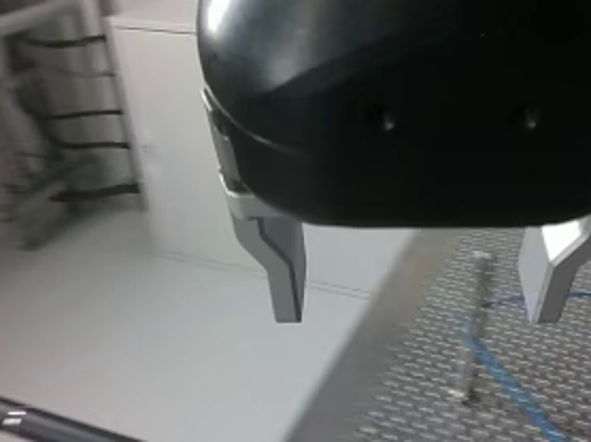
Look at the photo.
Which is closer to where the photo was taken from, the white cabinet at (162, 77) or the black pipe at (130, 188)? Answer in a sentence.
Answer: Of the white cabinet at (162, 77) and the black pipe at (130, 188), the one in front from the camera's view is the white cabinet.
